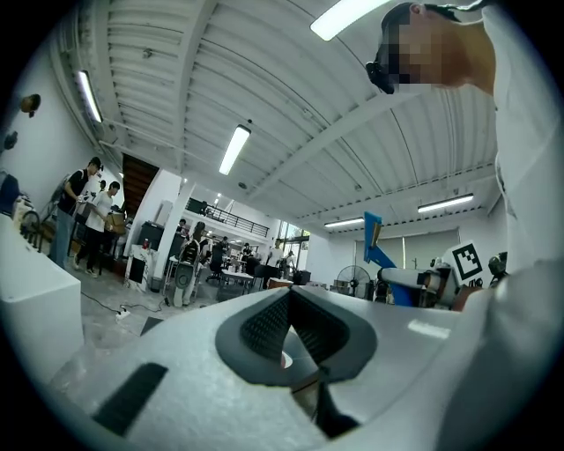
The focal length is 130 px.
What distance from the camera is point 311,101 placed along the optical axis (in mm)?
1199

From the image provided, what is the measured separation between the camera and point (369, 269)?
161.67 inches

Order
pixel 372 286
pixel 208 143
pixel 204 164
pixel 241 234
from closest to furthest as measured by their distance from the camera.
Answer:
pixel 208 143
pixel 204 164
pixel 372 286
pixel 241 234

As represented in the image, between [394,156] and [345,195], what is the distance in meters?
1.384

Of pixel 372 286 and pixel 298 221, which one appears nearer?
pixel 372 286

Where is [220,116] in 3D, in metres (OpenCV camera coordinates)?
(-0.942, -1.567, 1.514)

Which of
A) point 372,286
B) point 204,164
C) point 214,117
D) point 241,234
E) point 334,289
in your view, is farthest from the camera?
point 241,234

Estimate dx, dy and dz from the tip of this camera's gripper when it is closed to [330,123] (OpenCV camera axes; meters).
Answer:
(0.562, -1.338, 1.309)

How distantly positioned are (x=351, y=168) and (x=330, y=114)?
3.356 ft

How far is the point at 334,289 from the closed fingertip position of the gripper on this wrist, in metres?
4.928

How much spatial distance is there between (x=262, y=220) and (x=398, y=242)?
5033mm

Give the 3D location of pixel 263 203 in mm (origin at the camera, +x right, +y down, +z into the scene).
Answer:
(-673, -631, 3938)

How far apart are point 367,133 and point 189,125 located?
273.4 centimetres

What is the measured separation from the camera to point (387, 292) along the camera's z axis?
234.7 cm

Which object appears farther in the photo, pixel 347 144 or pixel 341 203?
pixel 341 203

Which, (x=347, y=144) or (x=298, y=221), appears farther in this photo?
(x=298, y=221)

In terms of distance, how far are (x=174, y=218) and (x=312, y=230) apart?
417.9cm

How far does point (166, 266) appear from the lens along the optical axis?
2.474 m

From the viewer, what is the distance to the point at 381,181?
2.122 metres

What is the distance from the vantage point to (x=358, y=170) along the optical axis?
204.8 cm

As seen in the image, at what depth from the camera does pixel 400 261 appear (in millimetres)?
3357

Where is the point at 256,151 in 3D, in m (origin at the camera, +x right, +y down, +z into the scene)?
(-0.501, -1.267, 2.142)

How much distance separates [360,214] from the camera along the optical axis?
3445 mm

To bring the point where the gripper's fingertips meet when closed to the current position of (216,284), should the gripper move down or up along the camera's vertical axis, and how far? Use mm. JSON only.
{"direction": "down", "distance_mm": 1628}

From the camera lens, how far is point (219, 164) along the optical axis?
2587 millimetres

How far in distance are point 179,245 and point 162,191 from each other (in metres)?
1.734

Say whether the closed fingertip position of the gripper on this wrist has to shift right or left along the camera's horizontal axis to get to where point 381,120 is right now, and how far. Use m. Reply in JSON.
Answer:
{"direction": "right", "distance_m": 1.154}
